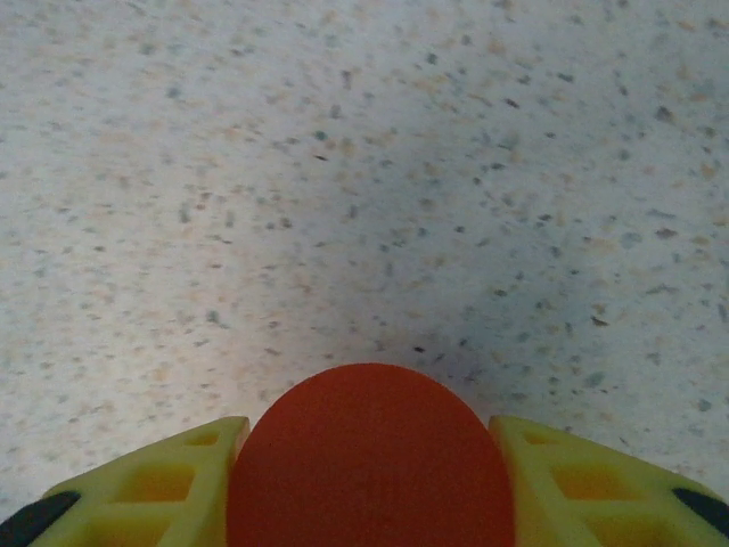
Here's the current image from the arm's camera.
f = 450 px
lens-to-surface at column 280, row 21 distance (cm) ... 12
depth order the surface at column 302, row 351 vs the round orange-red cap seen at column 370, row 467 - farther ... surface at column 302, row 351
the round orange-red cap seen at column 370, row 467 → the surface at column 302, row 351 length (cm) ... 5
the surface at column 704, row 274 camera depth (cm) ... 9
